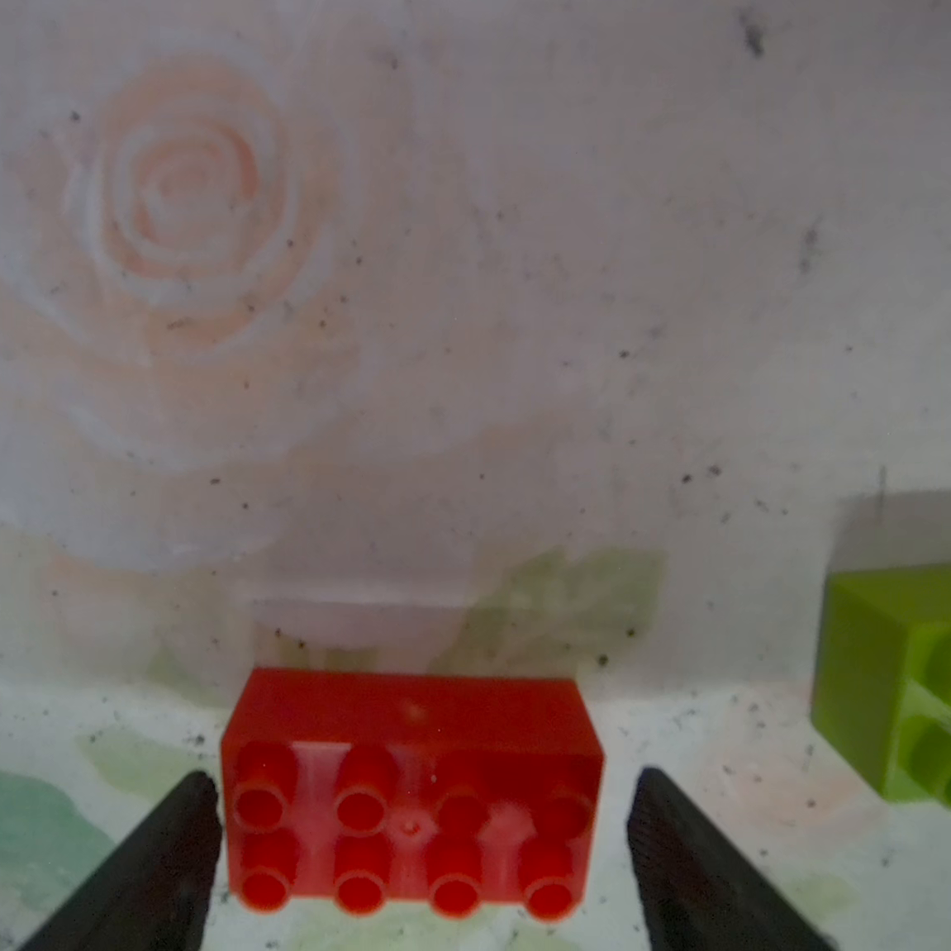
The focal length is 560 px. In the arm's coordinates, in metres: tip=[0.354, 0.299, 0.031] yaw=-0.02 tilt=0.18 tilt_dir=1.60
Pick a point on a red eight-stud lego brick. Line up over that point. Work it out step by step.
Red eight-stud lego brick: at (411, 785)
Going straight down, the gripper lands at: (427, 794)
Offset right in the image ≈ -0.003 m
Offset up in the image ≈ 0.004 m
Image right, in the arm's axes = (cos(yaw), sin(yaw)) = (cos(-0.02), sin(-0.02)) = (1.000, -0.020)
Image up, in the arm's axes = (-sin(yaw), cos(yaw)) = (0.020, 1.000)
Move = offset right * image right + offset up * image up = -0.003 * (1.000, -0.020) + 0.004 * (0.020, 1.000) = (-0.003, 0.004) m
New position = tip + move = (0.354, 0.299) + (-0.003, 0.004) = (0.351, 0.303) m
Length of the move = sqrt((-0.003)^2 + 0.004^2) = 0.005 m
Already lined up (within 0.02 m)? 0.005 < 0.02, so yes
